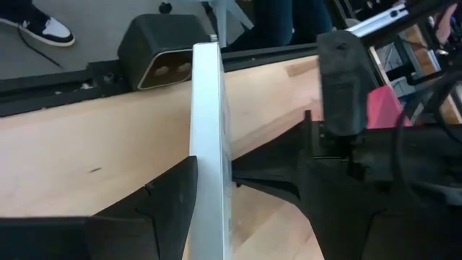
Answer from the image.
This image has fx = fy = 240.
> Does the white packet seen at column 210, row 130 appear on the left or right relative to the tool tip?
left
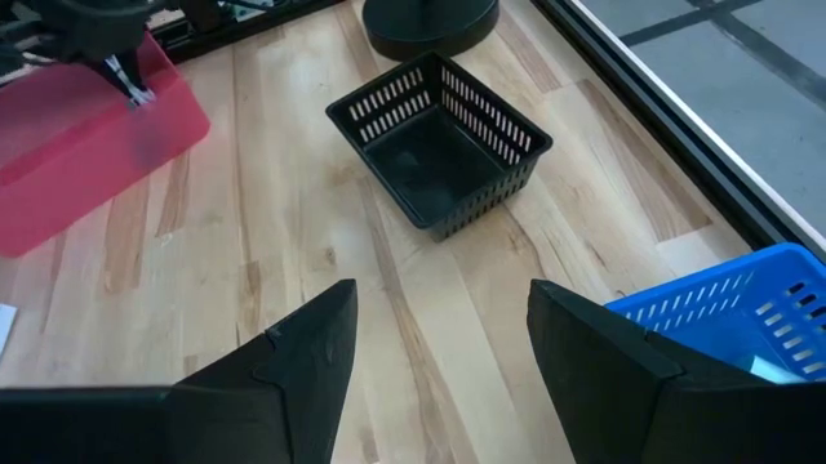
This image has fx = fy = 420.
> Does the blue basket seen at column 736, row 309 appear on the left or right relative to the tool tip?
right
